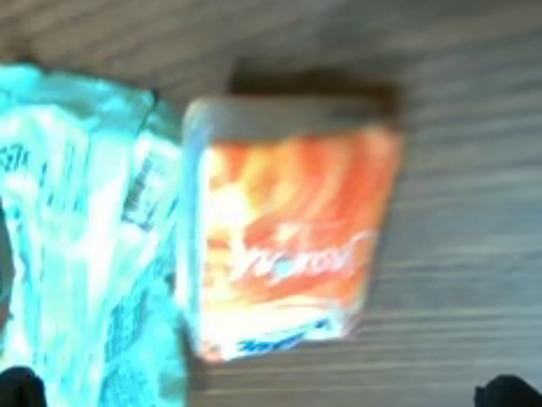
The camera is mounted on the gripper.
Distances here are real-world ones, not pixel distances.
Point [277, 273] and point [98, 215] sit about six centimetres from each other.
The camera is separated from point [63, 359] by twenty-five centimetres.
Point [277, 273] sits twenty centimetres from the camera.
